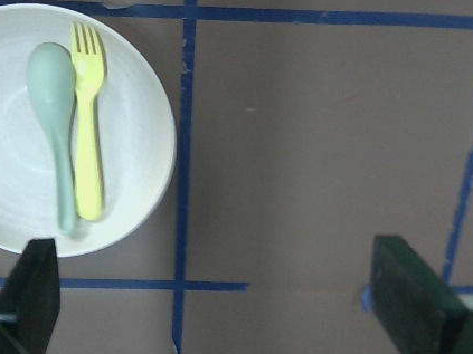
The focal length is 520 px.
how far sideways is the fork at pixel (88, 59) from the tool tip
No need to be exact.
0.08 metres left

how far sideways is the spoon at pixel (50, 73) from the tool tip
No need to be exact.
0.11 metres left

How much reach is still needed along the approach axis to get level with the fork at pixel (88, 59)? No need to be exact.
0.24 metres

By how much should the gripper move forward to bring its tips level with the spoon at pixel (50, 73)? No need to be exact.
0.23 metres

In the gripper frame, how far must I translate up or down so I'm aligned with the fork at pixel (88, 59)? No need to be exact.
0.04 metres up

